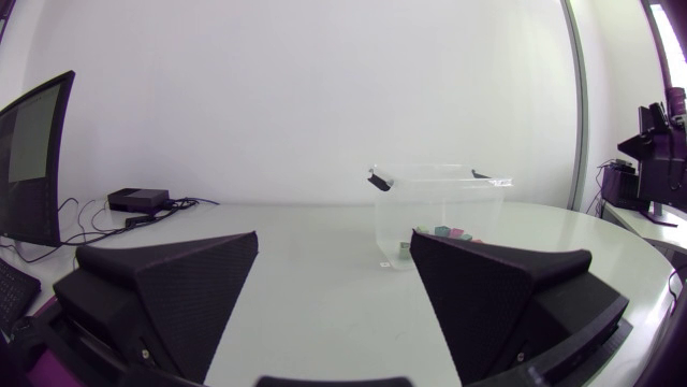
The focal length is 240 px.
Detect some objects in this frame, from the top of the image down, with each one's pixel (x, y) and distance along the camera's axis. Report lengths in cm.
clear plastic bin: [443, 200]; 38.9 cm
small colored block: [442, 230]; 40.5 cm

